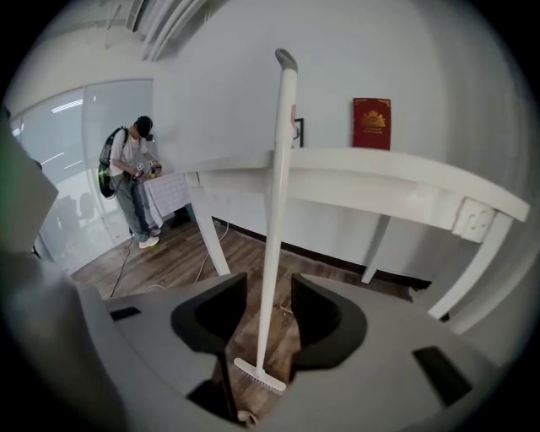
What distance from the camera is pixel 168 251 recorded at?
3.414 feet

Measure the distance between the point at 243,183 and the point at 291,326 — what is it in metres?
0.715

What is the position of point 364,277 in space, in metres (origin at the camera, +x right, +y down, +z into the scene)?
(0.592, 0.400, 0.651)

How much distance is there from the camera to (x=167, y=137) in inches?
59.86

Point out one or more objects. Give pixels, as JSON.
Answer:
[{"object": "slim long-handled broom", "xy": [274, 211]}]

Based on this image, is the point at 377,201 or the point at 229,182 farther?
the point at 229,182

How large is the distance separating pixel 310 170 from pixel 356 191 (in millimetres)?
63

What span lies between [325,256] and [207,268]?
2.884ft

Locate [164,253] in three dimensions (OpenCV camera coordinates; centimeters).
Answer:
(-104.1, 39.1, 101.9)

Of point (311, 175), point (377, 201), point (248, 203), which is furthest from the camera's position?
point (248, 203)

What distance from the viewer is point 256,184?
0.232 meters

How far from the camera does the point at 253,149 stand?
0.829 meters

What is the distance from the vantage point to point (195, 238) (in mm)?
1245

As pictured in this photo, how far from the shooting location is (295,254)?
972 millimetres

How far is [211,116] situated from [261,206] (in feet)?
3.046

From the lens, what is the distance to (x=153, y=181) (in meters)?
1.068

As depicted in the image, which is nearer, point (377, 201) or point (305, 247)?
point (377, 201)

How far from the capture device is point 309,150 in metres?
0.131
